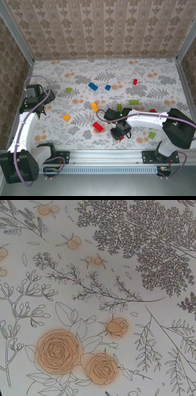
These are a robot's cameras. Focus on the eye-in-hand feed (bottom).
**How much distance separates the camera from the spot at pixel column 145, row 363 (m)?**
Approximately 0.244 meters

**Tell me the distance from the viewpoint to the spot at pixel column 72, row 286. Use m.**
Approximately 0.261 meters

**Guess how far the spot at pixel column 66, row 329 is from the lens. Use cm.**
Approximately 25.0 centimeters

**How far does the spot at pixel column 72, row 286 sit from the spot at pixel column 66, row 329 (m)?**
Approximately 0.041 meters

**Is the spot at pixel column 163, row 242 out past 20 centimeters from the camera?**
Yes

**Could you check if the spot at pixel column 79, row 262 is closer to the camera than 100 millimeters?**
No

